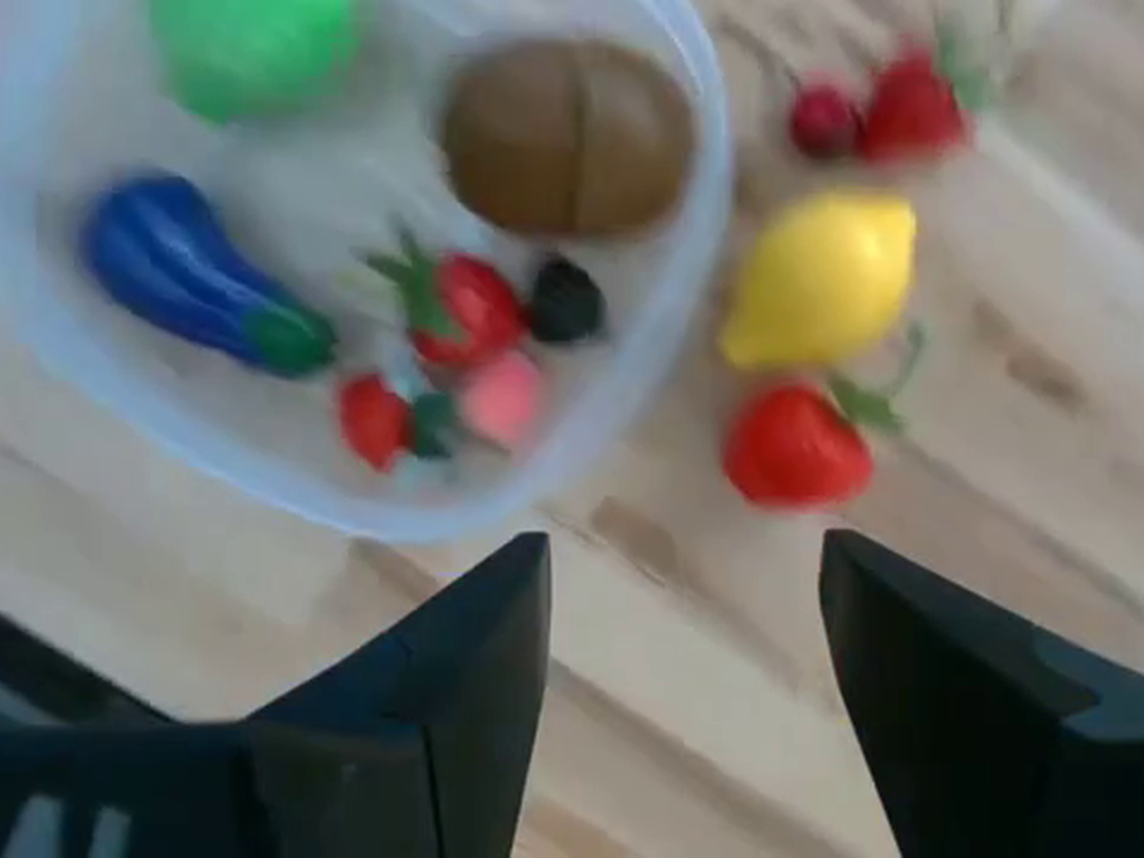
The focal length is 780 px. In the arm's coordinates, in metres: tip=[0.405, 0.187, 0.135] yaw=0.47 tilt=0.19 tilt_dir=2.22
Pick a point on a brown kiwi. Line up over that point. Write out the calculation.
Brown kiwi: at (568, 132)
Going straight down, the gripper lands at: (669, 417)
Offset right in the image ≈ -0.026 m
Offset up in the image ≈ 0.076 m
Image right, in the arm's axes = (cos(yaw), sin(yaw)) = (cos(0.47), sin(0.47)) = (0.892, 0.453)
Image up, in the arm's axes = (-sin(yaw), cos(yaw)) = (-0.453, 0.892)
Move = offset right · image right + offset up · image up = -0.026 · (0.892, 0.453) + 0.076 · (-0.453, 0.892) = (-0.058, 0.056) m
Goal = tip + move = (0.405, 0.187) + (-0.058, 0.056) = (0.347, 0.243) m
Distance to move = √((-0.058)² + 0.056²) = 0.081 m
Lined up before moving (within 0.02 m)? 0.081 ≥ 0.02, so no
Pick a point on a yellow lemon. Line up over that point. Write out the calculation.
Yellow lemon: at (821, 282)
Going straight down, the gripper lands at: (669, 417)
Offset right in the image ≈ 0.038 m
Offset up in the image ≈ 0.041 m
Image right, in the arm's axes = (cos(yaw), sin(yaw)) = (cos(0.47), sin(0.47)) = (0.892, 0.453)
Image up, in the arm's axes = (-sin(yaw), cos(yaw)) = (-0.453, 0.892)
Move = offset right · image right + offset up · image up = 0.038 · (0.892, 0.453) + 0.041 · (-0.453, 0.892) = (0.015, 0.054) m
Goal = tip + move = (0.405, 0.187) + (0.015, 0.054) = (0.420, 0.241) m
Distance to move = √(0.015² + 0.054²) = 0.056 m
Lined up before moving (within 0.02 m)? 0.056 ≥ 0.02, so no
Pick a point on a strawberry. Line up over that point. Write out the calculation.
Strawberry: at (792, 446)
Going straight down, the gripper lands at: (669, 417)
Offset right in the image ≈ 0.033 m
Offset up in the image ≈ -0.003 m
Image right, in the arm's axes = (cos(yaw), sin(yaw)) = (cos(0.47), sin(0.47)) = (0.892, 0.453)
Image up, in the arm's axes = (-sin(yaw), cos(yaw)) = (-0.453, 0.892)
Move = offset right · image right + offset up · image up = 0.033 · (0.892, 0.453) + (-0.003) · (-0.453, 0.892) = (0.031, 0.012) m
Goal = tip + move = (0.405, 0.187) + (0.031, 0.012) = (0.436, 0.199) m
Distance to move = √(0.031² + 0.012²) = 0.033 m
Lined up before moving (within 0.02 m)? 0.033 ≥ 0.02, so no
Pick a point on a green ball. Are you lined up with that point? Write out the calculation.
Green ball: at (253, 44)
Going straight down, the gripper lands at: (669, 417)
Offset right in the image ≈ -0.103 m
Offset up in the image ≈ 0.098 m
Image right, in the arm's axes = (cos(yaw), sin(yaw)) = (cos(0.47), sin(0.47)) = (0.892, 0.453)
Image up, in the arm's axes = (-sin(yaw), cos(yaw)) = (-0.453, 0.892)
Move = offset right · image right + offset up · image up = -0.103 · (0.892, 0.453) + 0.098 · (-0.453, 0.892) = (-0.136, 0.041) m
Goal = tip + move = (0.405, 0.187) + (-0.136, 0.041) = (0.269, 0.228) m
Distance to move = √((-0.136)² + 0.041²) = 0.142 m
Lined up (within 0.02 m)? 0.142 ≥ 0.02, so no
